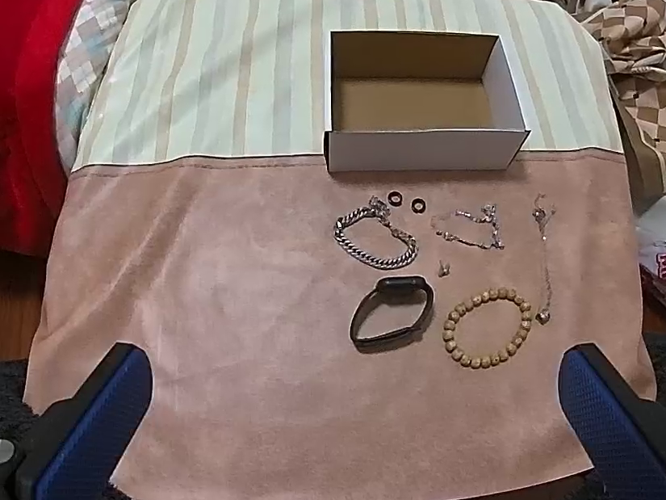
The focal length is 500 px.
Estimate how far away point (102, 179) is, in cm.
44.8
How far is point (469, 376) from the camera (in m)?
0.387
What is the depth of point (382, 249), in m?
0.435
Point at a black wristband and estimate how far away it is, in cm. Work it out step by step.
Pixel: (391, 289)
Edges: (353, 314), (432, 314)
Size in pixels = 432 - 353 = 79 px
Physical size ≈ 6.6 cm
Distance from the camera = focal length · physical size / size in pixels = 500 · 6.6 / 79 = 41.8 cm
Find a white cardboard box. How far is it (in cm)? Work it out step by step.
Pixel: (409, 99)
Edges: (325, 101), (518, 101)
Size in pixels = 518 - 325 = 193 px
Physical size ≈ 19.4 cm
Distance from the camera = focal length · physical size / size in pixels = 500 · 19.4 / 193 = 50.3 cm
